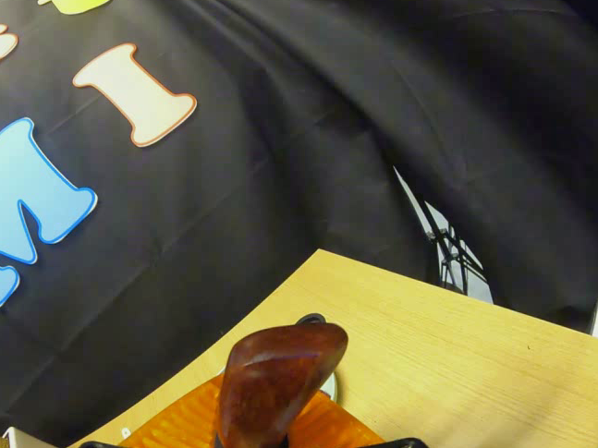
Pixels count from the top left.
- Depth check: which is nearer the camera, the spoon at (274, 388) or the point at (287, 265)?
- Pretty sure it's the spoon at (274, 388).
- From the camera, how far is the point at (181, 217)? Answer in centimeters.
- I'd say 53.7 cm.
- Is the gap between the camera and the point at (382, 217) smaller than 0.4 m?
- No
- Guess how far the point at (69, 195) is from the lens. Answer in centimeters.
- Its depth is about 43.2 cm.
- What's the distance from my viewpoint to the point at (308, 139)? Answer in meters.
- Looks like 0.632 m.
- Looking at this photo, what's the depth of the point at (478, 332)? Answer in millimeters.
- 254 mm.
